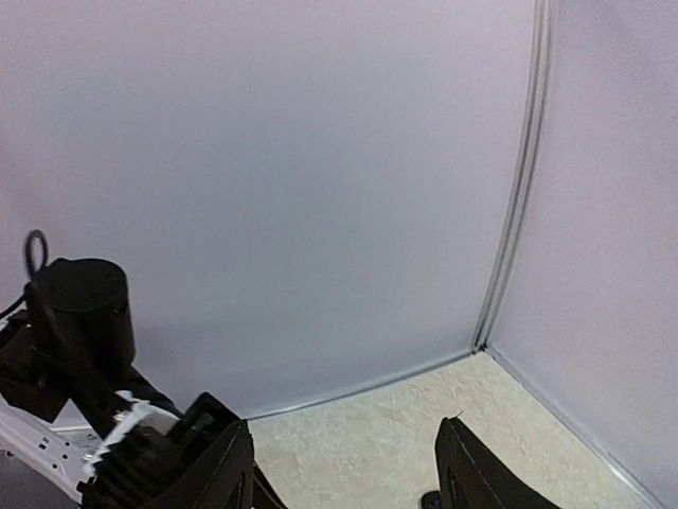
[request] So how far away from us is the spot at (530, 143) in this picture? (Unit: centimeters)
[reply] Somewhere near 61.3 cm.
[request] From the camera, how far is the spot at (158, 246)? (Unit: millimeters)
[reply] The spot at (158, 246) sits about 449 mm away.
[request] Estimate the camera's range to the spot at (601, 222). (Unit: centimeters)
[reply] Estimated at 51.2 cm.
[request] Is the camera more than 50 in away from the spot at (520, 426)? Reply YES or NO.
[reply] NO
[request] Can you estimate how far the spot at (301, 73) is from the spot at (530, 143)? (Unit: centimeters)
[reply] Close to 45.7 cm.
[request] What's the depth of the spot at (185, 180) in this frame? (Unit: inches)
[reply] Roughly 17.0 in from the viewpoint.
